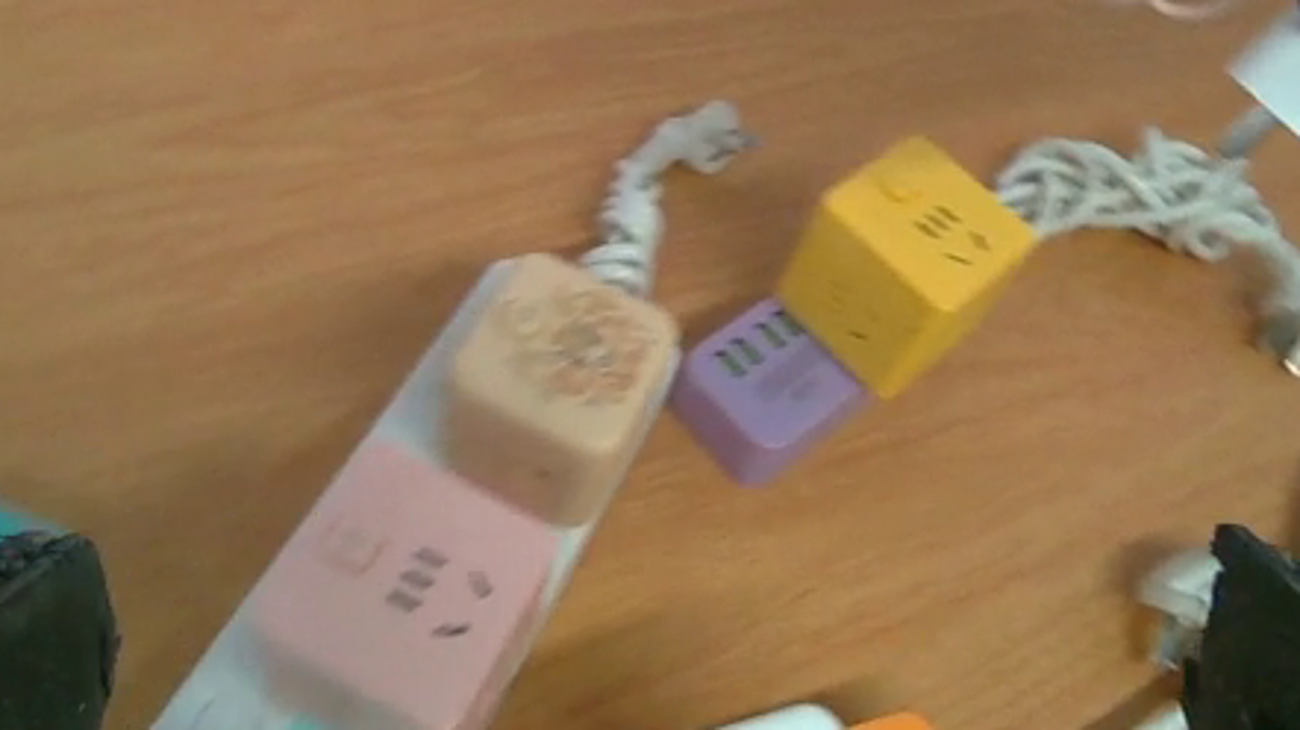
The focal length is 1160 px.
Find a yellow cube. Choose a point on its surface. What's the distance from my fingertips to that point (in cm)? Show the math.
Where the fingertips would meet: at (642, 605), depth ≈ 9.5 cm
Yellow cube: at (910, 248), depth ≈ 38.8 cm
Forward = object depth - fingertip depth = 38.8 - 9.5 = 29.3 cm
Right of the fingertips ≈ 9.2 cm
Down from the fingertips ≈ -1.7 cm
Distance = √(forward² + right² + down²) = √(29.3² + 9.2² + (-1.7)²) = 30.8 cm
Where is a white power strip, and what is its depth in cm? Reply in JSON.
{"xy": [222, 719], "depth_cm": 31.2}
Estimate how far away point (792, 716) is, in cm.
28.2
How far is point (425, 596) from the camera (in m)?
0.29
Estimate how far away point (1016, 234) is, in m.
0.40
